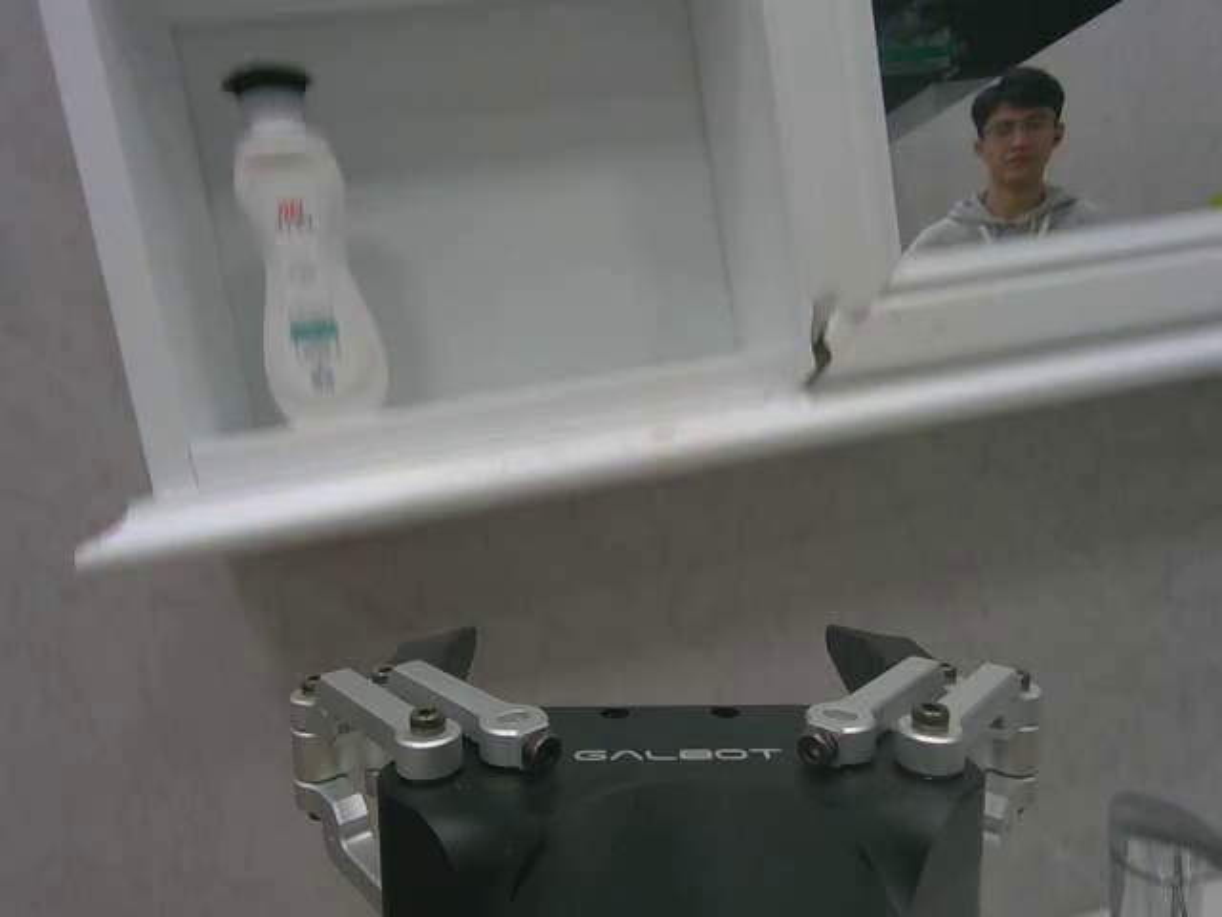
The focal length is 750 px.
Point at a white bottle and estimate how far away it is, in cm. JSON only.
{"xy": [302, 251], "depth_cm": 33.9}
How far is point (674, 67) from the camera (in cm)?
42.9
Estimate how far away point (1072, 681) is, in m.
0.507
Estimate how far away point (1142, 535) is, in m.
0.509
